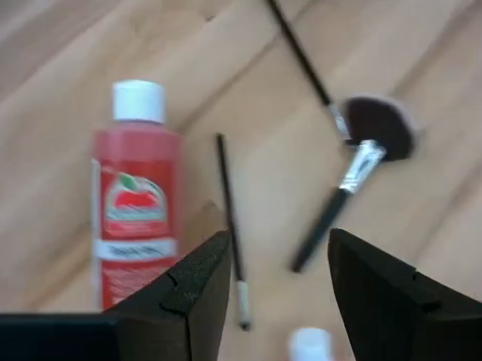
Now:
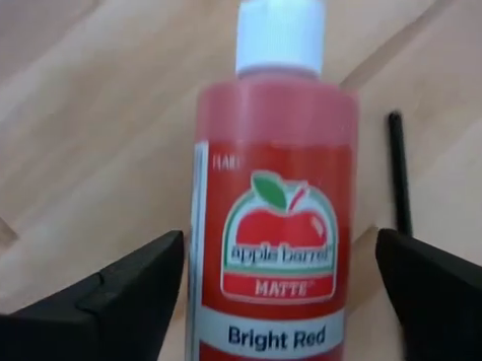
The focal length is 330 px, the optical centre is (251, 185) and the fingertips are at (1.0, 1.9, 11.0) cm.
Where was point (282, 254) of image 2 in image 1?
[134, 211]
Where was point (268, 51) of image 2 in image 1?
[130, 112]
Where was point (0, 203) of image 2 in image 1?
out of view
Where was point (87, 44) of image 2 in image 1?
[31, 95]
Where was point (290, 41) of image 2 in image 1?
[142, 107]
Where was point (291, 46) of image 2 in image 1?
[143, 109]
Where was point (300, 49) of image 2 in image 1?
[148, 111]
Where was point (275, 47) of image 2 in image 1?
[134, 110]
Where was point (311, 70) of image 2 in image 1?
[154, 121]
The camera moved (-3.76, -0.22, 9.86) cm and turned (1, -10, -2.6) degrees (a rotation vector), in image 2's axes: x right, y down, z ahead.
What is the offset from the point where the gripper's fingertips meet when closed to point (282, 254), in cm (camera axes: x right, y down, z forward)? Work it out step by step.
Match in image 1: (134, 211)
Lens distortion: small
Corrected for the turn = (134, 211) rotated by (-1, 10, 2.6) degrees = (194, 212)
Disparity in x = 194 - 282 = -88 px
Pixels from centre = 194 - 251 = -57 px
Depth = (focal length * move right - pixels from centre * move ahead) / disparity = (330 * (-3.76) - (-57) * 9.86) / (-88) = (-1240.8 - (-562.02)) / (-88) = -678.78 / (-88) = 7.7 cm
Right of the camera = (x - centre x) * depth / focal length = (282 - 251) * 7.7 / 330 = 0.7 cm
Down from the camera = (y - centre y) * depth / focal length = (254 - 185) * 7.7 / 330 = 1.6 cm
Offset = (right, down, depth) - fingertips = (0.7, 1.6, 7.7) - (1.0, 1.9, 11.0) = (-0.3, -0.3, -3.3) cm
If I closed now, would that point be between the fingertips? maybe
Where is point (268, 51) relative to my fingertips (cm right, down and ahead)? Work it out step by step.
Match in image 1: (130, 112)
Lens distortion: small
Corrected for the turn = (130, 112) rotated by (-1, 10, 2.6) degrees = (195, 117)
Disparity in x = 195 - 268 = -73 px
Pixels from centre = 195 - 251 = -56 px
Depth = (focal length * move right - pixels from centre * move ahead) / disparity = (330 * (-3.76) - (-56) * 9.86) / (-73) = (-1240.8 - (-552.16)) / (-73) = -688.64 / (-73) = 9.4 cm
Right of the camera = (x - centre x) * depth / focal length = (268 - 251) * 9.4 / 330 = 0.5 cm
Down from the camera = (y - centre y) * depth / focal length = (51 - 185) * 9.4 / 330 = -3.8 cm
Offset = (right, down, depth) - fingertips = (0.5, -3.8, 9.4) - (1.0, 1.9, 11.0) = (-0.5, -5.7, -1.6) cm
If I closed now, would that point be between the fingertips? no
